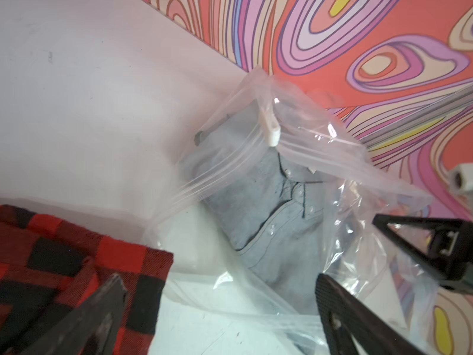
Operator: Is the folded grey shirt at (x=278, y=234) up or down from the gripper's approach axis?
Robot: down
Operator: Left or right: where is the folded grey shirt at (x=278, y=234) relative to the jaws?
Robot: right
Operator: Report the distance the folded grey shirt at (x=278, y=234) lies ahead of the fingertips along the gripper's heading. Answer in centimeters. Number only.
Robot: 13.0
